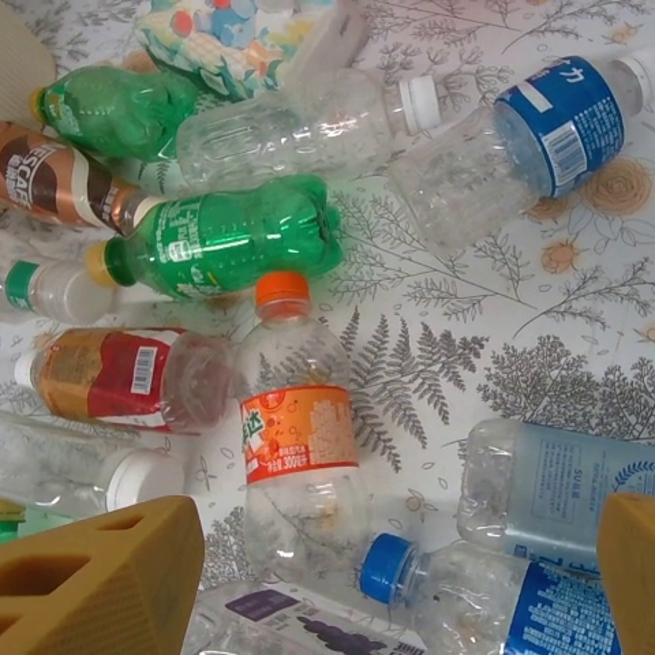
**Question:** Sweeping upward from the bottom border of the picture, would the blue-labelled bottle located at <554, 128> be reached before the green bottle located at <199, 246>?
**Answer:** no

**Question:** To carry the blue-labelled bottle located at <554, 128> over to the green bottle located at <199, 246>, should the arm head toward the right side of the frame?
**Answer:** no

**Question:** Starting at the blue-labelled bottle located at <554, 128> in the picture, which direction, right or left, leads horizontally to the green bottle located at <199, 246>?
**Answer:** left

